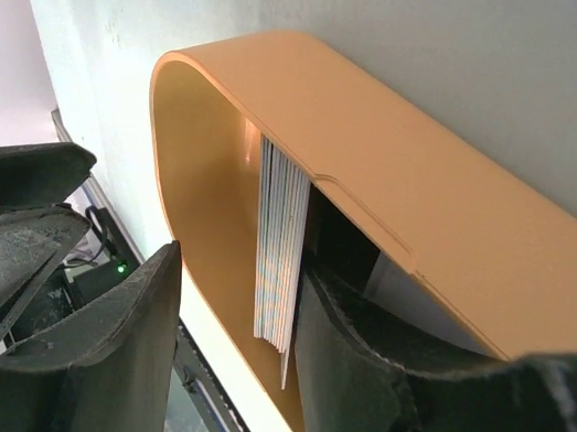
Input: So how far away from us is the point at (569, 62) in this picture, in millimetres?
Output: 90
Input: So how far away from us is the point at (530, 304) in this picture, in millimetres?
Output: 82
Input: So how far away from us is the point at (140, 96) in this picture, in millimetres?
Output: 297
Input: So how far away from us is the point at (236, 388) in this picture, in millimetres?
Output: 370
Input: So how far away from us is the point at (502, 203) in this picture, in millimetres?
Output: 97
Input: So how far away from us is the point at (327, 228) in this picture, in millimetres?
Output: 133
